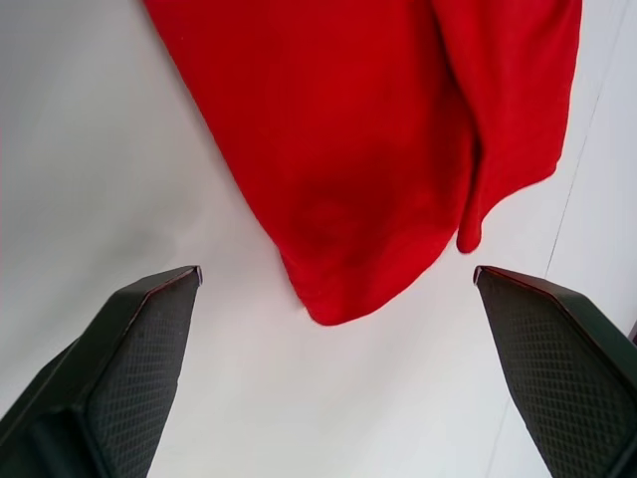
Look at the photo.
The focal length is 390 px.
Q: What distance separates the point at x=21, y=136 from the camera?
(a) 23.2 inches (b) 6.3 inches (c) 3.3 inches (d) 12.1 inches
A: c
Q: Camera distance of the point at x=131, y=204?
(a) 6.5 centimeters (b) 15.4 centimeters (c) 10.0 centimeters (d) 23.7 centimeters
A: c
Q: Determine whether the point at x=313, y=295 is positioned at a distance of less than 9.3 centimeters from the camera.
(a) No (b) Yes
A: a
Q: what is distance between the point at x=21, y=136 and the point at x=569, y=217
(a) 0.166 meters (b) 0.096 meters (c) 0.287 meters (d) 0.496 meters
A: c
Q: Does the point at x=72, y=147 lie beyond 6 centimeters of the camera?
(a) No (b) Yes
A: b
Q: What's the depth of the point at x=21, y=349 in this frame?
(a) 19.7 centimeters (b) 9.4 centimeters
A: b
